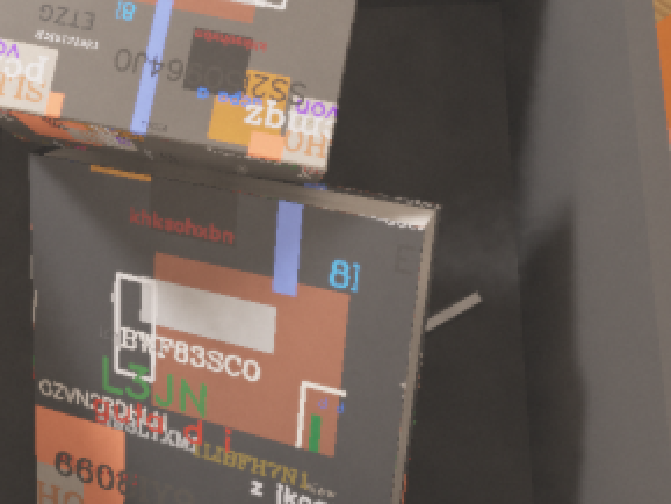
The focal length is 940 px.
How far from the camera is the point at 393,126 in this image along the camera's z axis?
51.6cm

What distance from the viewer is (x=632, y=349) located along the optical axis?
0.296m

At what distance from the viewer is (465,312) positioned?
0.486 m

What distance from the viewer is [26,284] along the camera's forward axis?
0.501m

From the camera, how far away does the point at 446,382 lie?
48.5cm

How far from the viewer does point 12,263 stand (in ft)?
1.653

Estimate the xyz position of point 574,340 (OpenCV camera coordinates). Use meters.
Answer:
(0.091, 0.033, 0.373)

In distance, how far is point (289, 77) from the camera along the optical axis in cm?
31.2

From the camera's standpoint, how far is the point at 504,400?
48.2cm

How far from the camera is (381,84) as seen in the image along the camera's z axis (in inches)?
20.52
